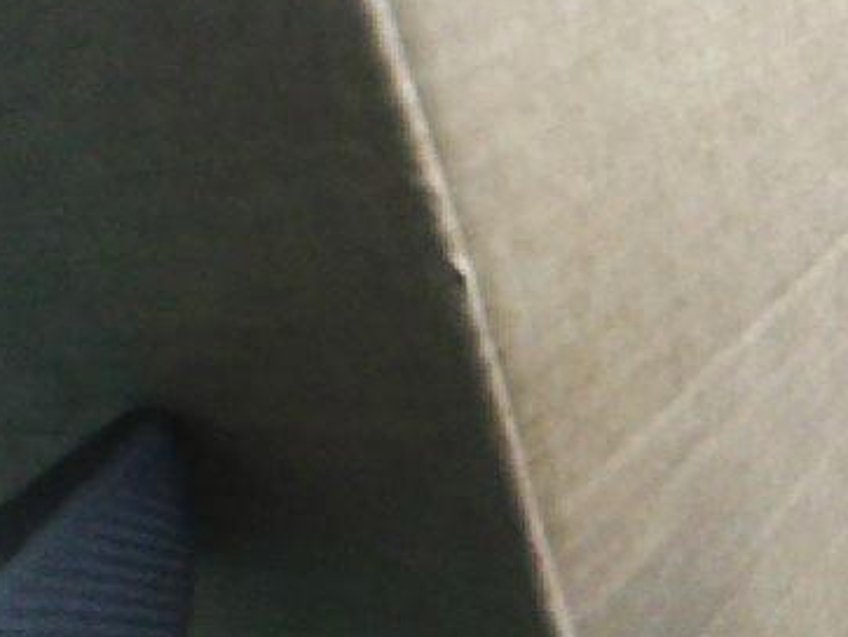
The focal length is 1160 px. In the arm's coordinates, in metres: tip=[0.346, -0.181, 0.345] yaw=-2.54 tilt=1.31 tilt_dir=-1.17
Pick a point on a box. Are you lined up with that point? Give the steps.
Box: at (624, 141)
Spot straight below the gripper: (556, 480)
Offset right in the picture ~ -0.009 m, ignoring height (the point only appears right of the landing spot because of the viewpoint)
Offset up in the picture ~ 0.023 m
Picture right, in the arm's axes = (cos(yaw), sin(yaw)) = (cos(-2.54), sin(-2.54)) = (-0.824, -0.566)
Picture up, in the arm's axes = (-sin(yaw), cos(yaw)) = (0.566, -0.824)
Move = offset right * picture right + offset up * picture up = -0.009 * (-0.824, -0.566) + 0.023 * (0.566, -0.824) = (0.020, -0.014) m
Target = tip + move = (0.346, -0.181) + (0.020, -0.014) = (0.366, -0.195) m
Length of the move = sqrt(0.020**2 + (-0.014)**2) = 0.024 m
Lined up (within 0.02 m)? 0.024 >= 0.02, so no
